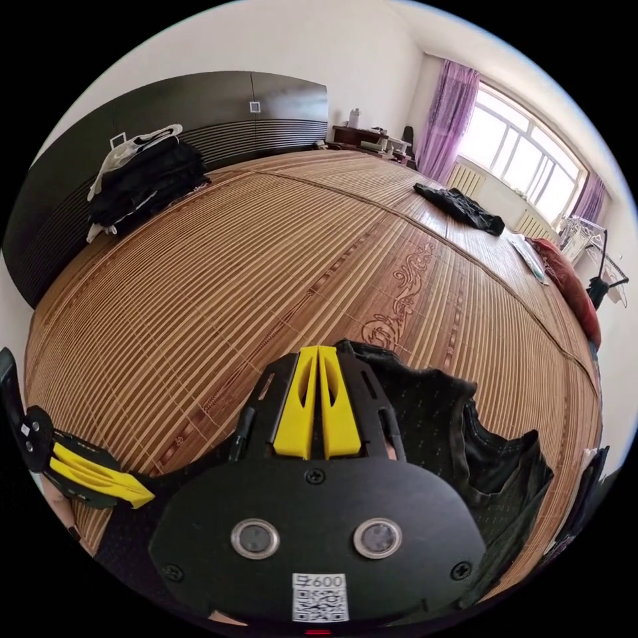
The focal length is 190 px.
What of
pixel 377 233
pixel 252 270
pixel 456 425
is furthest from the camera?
pixel 377 233

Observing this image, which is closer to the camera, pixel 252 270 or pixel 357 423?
pixel 357 423

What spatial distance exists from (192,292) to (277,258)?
0.152 m

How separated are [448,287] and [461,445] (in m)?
0.275

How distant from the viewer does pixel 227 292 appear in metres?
0.259

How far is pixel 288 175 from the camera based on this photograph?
1.738 feet

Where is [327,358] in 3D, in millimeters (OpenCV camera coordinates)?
(5, 18, 104)

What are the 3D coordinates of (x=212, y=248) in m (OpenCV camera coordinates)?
(-0.203, -0.148, 0.305)

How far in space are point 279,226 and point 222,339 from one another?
0.258 metres

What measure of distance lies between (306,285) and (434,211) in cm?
60.1

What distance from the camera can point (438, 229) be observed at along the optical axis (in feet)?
1.397

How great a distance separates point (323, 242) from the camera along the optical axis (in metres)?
0.329

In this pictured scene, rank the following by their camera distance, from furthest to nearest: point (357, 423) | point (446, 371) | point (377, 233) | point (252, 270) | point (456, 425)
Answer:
point (377, 233)
point (252, 270)
point (446, 371)
point (456, 425)
point (357, 423)

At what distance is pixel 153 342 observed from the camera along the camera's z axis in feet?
0.677

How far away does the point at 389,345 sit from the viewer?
0.776 feet

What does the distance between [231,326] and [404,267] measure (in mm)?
308

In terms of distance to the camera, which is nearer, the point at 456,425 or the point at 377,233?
the point at 456,425

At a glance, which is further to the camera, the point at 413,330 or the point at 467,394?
the point at 413,330

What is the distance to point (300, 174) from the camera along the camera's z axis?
1.794 feet

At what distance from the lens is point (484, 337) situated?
0.252m

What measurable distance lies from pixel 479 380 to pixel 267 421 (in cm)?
30.7

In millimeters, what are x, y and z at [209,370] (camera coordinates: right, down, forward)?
(-134, 54, 201)

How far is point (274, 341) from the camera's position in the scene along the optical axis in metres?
0.228
